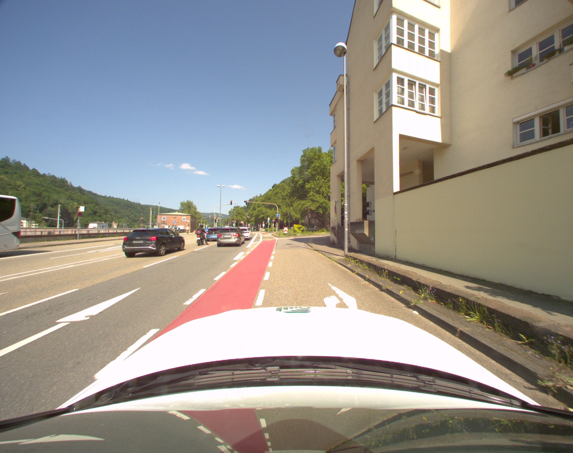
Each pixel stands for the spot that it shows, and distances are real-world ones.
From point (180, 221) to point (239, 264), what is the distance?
79405 mm

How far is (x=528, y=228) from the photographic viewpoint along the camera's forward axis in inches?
177

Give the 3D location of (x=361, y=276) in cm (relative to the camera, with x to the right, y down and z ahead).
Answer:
(213, 150, 639)

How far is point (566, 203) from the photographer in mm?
3920

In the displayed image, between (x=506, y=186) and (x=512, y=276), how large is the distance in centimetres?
200

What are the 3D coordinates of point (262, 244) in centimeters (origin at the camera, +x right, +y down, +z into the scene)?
(-239, 163, 1808)

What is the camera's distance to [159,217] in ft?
251

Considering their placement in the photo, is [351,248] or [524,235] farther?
[351,248]

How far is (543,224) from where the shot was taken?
13.9 feet

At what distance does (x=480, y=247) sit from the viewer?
5488mm

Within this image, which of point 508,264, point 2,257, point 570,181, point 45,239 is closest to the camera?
point 570,181

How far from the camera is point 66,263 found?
943cm

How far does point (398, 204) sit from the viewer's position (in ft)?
29.1

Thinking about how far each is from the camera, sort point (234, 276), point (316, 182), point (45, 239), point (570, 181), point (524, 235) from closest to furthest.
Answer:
point (570, 181)
point (524, 235)
point (234, 276)
point (45, 239)
point (316, 182)

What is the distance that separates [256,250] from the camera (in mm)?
13838

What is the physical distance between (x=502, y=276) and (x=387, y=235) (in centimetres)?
470

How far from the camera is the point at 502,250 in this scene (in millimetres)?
4981

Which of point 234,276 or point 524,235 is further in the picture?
point 234,276

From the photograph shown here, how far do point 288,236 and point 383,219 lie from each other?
19.8 metres

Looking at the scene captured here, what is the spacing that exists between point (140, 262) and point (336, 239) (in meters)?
12.2

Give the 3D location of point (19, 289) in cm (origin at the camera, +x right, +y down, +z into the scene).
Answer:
(-695, 161, 549)

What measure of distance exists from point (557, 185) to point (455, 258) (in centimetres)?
273

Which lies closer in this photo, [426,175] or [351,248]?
[351,248]
